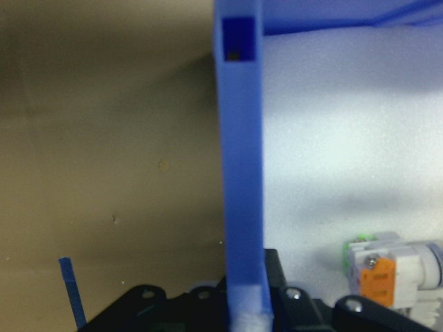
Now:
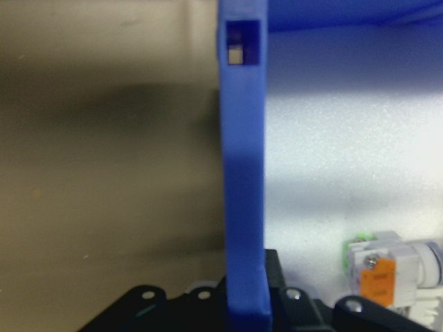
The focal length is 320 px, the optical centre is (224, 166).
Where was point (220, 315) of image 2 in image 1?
on the gripper
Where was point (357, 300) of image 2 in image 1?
on the gripper
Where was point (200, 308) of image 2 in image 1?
on the gripper
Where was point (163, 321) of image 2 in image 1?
on the gripper
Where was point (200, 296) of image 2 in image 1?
on the gripper
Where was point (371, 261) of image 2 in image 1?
moved
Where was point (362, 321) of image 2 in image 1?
on the gripper
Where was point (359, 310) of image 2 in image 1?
on the gripper
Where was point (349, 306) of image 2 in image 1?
on the gripper
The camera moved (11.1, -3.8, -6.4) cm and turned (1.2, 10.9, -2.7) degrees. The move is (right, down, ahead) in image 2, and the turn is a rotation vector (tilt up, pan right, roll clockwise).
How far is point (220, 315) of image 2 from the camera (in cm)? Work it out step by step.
In image 1: it moves with the camera, so can't triangulate
Depth by eye ~ 10.5 cm
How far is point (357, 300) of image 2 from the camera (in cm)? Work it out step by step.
In image 1: it moves with the camera, so can't triangulate
Depth by eye ~ 10.6 cm
